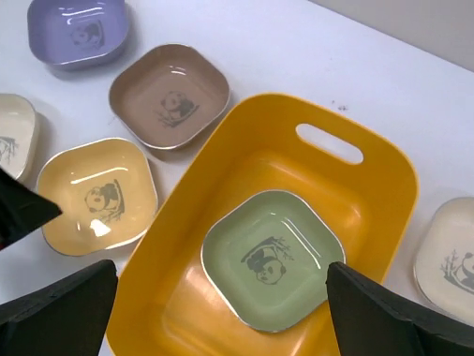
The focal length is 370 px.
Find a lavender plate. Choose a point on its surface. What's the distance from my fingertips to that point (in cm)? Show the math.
Where the fingertips would meet: pixel (219, 269), depth ≈ 14.9 cm
Lavender plate: pixel (72, 33), depth ≈ 55.7 cm
Forward = object depth − fingertip depth = 55.7 − 14.9 = 40.8 cm
Right of the fingertips ≈ -24.1 cm
Down from the fingertips ≈ -30.8 cm
Total distance = √(forward² + right² + down²) = √(40.8² + (-24.1)² + (-30.8)²) = 56.5 cm
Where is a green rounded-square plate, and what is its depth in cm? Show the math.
Position in the image: (268, 253)
Edge pixels: (236, 209), (312, 310)
Apparent size = √((312 − 236)² + (310 − 209)²) = 126 px
Actual size ≈ 14.4 cm
Distance = focal length × actual size / apparent size = 370 × 14.4 / 126 = 42.3 cm
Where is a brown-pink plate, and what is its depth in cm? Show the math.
Position in the image: (172, 93)
Edge pixels: (129, 129), (209, 62)
Apparent size = √((209 − 129)² + (129 − 62)²) = 104 px
Actual size ≈ 14.7 cm
Distance = focal length × actual size / apparent size = 370 × 14.7 / 104 = 52.3 cm
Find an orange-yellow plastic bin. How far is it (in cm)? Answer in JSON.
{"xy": [172, 323], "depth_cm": 43.1}
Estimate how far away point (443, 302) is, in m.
0.428
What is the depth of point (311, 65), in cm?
52.8
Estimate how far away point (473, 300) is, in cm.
42.7
